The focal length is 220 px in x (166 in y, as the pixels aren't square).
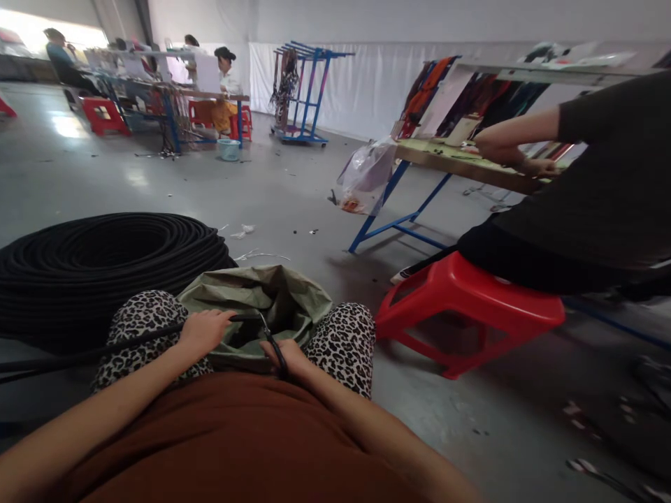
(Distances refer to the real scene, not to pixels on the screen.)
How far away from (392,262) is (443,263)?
25.68 inches

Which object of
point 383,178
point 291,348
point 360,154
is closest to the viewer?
point 291,348

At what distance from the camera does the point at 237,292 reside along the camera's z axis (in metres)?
0.708

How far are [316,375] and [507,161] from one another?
82.1 centimetres

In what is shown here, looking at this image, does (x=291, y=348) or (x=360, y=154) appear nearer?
(x=291, y=348)

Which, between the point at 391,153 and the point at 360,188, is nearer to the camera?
the point at 391,153

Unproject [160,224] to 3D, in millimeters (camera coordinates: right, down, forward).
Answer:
(-721, -149, 795)

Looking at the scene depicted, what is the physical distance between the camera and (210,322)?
362 mm

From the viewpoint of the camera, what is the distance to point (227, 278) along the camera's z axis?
75.4 centimetres

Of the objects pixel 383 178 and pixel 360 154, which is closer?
pixel 360 154

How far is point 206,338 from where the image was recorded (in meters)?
0.342

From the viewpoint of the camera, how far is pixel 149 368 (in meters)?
0.265

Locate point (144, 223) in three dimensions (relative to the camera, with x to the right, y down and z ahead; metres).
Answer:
(-0.780, -0.153, 0.776)

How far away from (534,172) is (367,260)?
87.6cm

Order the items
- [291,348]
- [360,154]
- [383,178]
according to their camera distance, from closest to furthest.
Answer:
[291,348], [360,154], [383,178]

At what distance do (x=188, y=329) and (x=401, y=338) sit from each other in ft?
2.755

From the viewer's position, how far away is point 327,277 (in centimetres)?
122.3

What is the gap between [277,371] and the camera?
0.398m

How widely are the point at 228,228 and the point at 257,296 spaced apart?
2.637 feet

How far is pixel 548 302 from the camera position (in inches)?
29.06

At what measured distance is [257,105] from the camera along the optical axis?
5987mm

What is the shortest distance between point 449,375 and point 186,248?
4.007 feet

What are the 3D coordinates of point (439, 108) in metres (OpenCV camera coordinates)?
(0.481, -0.907, 1.159)
